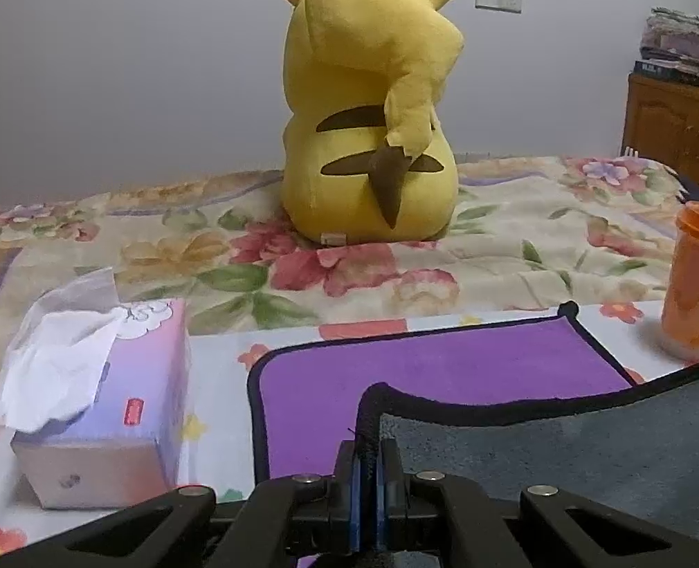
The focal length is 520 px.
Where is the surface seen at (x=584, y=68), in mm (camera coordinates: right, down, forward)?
(870, -839, 1688)

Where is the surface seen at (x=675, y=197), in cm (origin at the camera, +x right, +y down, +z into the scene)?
(67.0, -19.6, 90.9)

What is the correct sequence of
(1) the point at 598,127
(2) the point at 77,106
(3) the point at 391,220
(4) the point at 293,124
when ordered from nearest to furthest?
(3) the point at 391,220 < (4) the point at 293,124 < (2) the point at 77,106 < (1) the point at 598,127

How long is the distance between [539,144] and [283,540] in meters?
1.965

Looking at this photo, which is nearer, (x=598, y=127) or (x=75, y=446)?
(x=75, y=446)

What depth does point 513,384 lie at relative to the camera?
1.238ft

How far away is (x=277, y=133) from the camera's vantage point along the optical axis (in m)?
1.603

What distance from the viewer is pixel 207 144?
5.157ft

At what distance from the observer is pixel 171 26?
1383 mm

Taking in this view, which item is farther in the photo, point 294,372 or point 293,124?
point 293,124

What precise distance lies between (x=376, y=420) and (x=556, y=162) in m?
1.006

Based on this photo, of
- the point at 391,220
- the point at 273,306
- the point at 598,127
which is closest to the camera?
the point at 273,306

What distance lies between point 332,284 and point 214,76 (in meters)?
1.190

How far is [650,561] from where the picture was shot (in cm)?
5.9

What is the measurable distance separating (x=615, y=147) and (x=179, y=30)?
1678mm

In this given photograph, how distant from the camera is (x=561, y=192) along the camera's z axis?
0.884 metres

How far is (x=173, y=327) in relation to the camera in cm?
34.8

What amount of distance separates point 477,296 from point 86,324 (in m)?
0.396

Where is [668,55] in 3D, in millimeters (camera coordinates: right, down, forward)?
(1173, -896, 1525)

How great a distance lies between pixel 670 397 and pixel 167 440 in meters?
0.282

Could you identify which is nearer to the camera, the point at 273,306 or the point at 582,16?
the point at 273,306

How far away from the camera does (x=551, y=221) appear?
2.508ft

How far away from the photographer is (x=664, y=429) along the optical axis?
0.707ft
